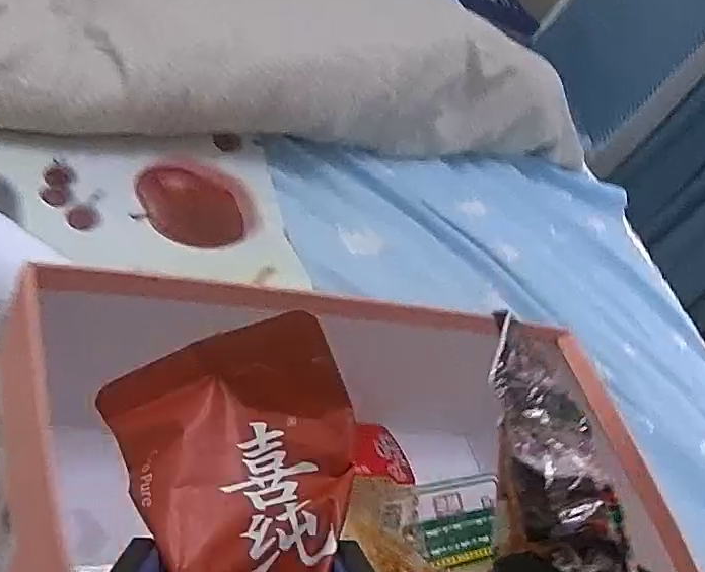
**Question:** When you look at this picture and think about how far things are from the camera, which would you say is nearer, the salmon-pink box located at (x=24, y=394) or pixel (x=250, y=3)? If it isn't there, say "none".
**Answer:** salmon-pink box located at (x=24, y=394)

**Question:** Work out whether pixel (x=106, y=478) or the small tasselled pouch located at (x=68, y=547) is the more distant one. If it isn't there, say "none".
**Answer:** none

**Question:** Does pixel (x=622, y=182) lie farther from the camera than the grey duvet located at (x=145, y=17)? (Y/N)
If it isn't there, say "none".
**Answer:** Y

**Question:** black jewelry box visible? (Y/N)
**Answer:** N

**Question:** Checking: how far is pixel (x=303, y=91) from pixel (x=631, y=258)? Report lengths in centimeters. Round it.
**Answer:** 56

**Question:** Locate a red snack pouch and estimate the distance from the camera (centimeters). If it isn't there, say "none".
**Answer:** (x=237, y=476), 15 cm

